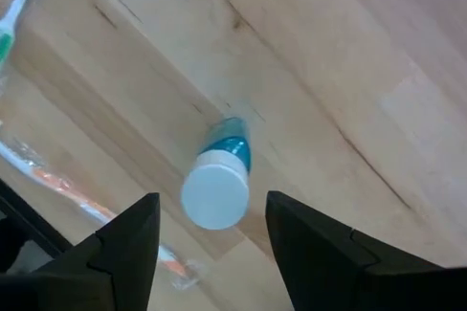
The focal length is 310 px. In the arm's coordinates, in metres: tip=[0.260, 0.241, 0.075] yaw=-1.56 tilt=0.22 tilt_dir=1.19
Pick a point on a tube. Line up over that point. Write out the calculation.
Tube: at (220, 182)
Spot straight below the gripper: (220, 208)
Offset right in the image ≈ 0.001 m
Offset up in the image ≈ 0.012 m
Image right, in the arm's axes = (cos(yaw), sin(yaw)) = (cos(-1.56), sin(-1.56)) = (0.011, -1.000)
Image up, in the arm's axes = (-sin(yaw), cos(yaw)) = (1.000, 0.011)
Move = offset right * image right + offset up * image up = 0.001 * (0.011, -1.000) + 0.012 * (1.000, 0.011) = (0.012, -0.001) m
Goal = tip + move = (0.260, 0.241) + (0.012, -0.001) = (0.272, 0.240) m
Distance to move = sqrt(0.012^2 + (-0.001)^2) = 0.012 m
Already lined up (within 0.02 m)? 0.012 < 0.02, so yes
